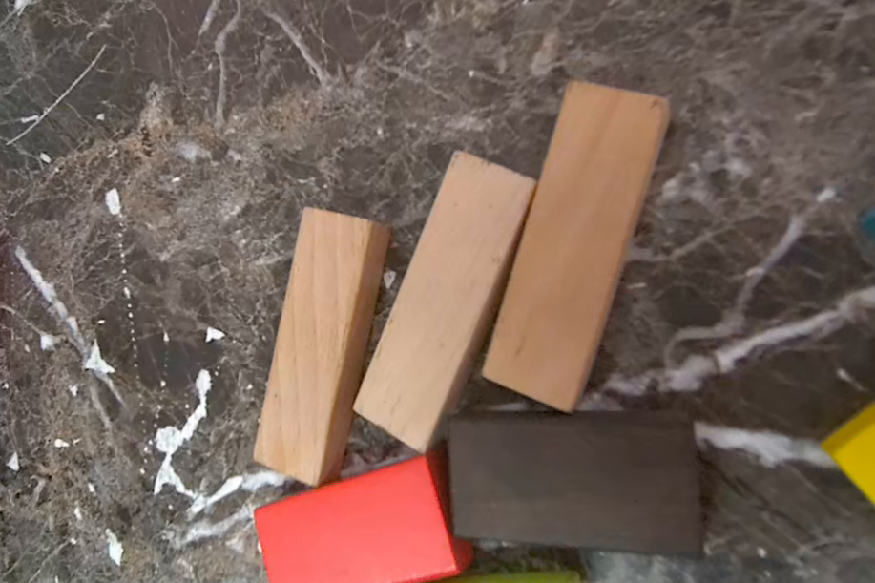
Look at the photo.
**What's the overall length of the dark brown block located at (553, 479)? Tell me briefly.**
Probably 2.3 inches.

**What's the 3D distance the red block located at (350, 539) to the dark brown block located at (553, 479)? Tell me briefly.**
About 2.4 inches.

